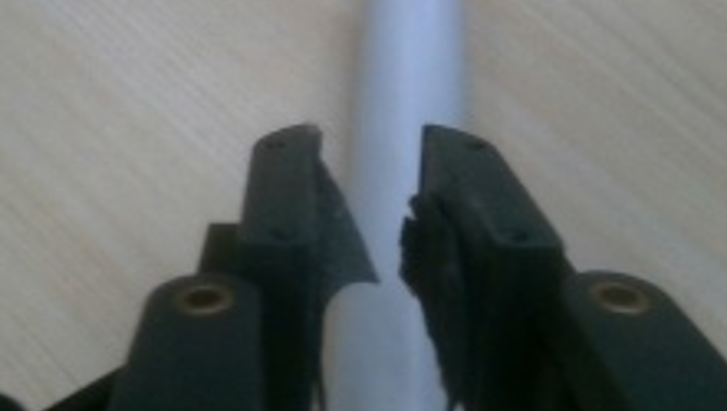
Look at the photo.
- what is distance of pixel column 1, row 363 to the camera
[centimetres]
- 14.6 centimetres.
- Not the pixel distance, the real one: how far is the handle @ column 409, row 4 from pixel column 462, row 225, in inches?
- Somewhere around 3.9 inches.
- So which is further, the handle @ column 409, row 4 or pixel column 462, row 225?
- The handle @ column 409, row 4 is the farther one.
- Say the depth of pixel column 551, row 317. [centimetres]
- Its depth is about 7.5 centimetres.
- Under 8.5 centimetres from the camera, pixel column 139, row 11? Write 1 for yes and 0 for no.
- 0
